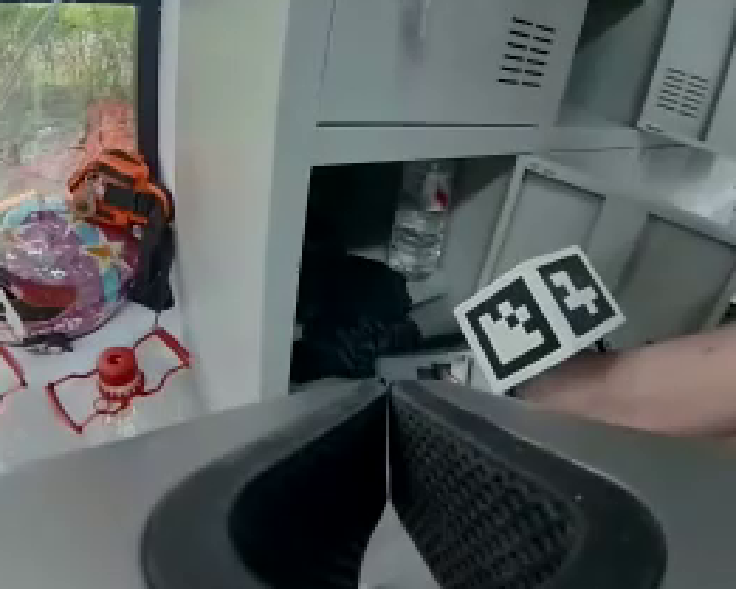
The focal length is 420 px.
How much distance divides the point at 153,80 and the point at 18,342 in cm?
58.6

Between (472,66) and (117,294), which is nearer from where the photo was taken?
(472,66)

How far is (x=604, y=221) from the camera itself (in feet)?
1.308

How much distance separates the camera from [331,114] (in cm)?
27.0

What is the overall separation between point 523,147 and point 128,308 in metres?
0.811

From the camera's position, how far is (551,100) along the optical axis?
0.392 metres

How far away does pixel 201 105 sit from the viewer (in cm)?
41.7

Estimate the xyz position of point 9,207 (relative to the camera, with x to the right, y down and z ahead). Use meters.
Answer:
(-0.698, -0.131, 0.682)

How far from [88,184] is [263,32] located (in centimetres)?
64.1

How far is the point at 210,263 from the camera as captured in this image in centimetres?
48.5

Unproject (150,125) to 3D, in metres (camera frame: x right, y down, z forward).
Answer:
(-0.467, -0.339, 0.796)

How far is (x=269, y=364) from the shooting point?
0.388 m

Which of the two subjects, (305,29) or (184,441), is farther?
(305,29)

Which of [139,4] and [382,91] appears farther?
[139,4]

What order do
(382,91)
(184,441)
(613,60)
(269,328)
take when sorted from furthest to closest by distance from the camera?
(613,60), (269,328), (382,91), (184,441)

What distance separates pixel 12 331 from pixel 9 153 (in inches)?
14.71

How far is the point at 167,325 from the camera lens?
0.816 m

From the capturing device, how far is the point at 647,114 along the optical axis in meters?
0.546

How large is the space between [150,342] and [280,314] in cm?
52.6

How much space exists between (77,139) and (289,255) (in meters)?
0.787

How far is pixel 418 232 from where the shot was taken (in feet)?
1.711

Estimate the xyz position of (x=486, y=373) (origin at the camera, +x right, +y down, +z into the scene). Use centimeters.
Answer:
(7.8, 5.4, 28.4)

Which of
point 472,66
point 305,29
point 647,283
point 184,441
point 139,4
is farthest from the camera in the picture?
point 139,4
